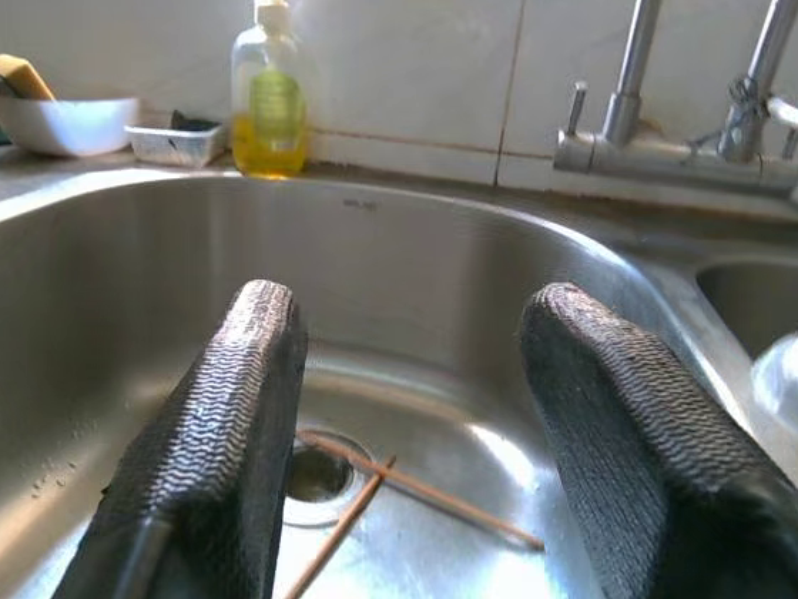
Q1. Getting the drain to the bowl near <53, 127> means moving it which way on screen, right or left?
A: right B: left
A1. B: left

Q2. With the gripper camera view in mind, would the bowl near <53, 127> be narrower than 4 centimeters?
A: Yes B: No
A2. B: No

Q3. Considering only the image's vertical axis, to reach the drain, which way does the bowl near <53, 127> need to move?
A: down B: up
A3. A: down

